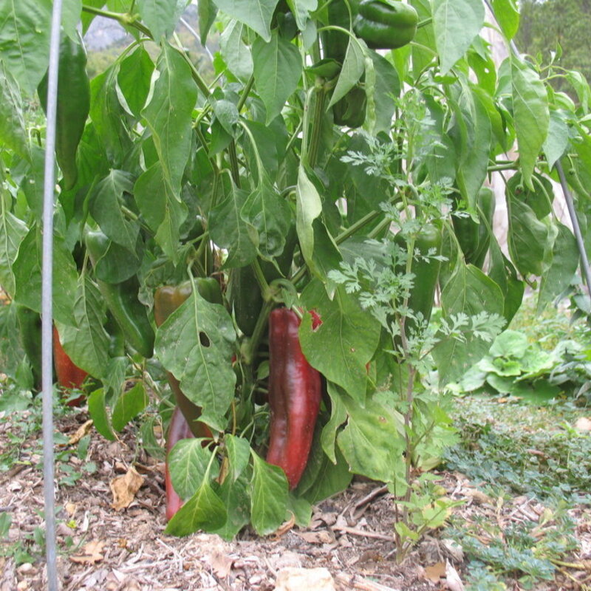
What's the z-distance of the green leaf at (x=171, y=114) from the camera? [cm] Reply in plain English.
Looking through the camera, the green leaf at (x=171, y=114) is about 90.9 centimetres away.
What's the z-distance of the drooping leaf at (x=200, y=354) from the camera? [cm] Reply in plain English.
Looking through the camera, the drooping leaf at (x=200, y=354) is about 100.7 centimetres away.
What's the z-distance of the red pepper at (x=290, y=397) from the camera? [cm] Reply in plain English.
Looking through the camera, the red pepper at (x=290, y=397) is about 109.5 centimetres away.
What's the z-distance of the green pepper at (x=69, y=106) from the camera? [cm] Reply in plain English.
Looking through the camera, the green pepper at (x=69, y=106) is about 96.6 centimetres away.
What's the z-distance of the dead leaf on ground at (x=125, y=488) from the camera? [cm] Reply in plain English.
Looking through the camera, the dead leaf on ground at (x=125, y=488) is about 120.0 centimetres away.
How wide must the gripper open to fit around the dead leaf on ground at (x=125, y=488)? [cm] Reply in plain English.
The width across the dead leaf on ground at (x=125, y=488) works out to 3.2 centimetres.
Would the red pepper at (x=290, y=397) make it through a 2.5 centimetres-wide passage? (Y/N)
N
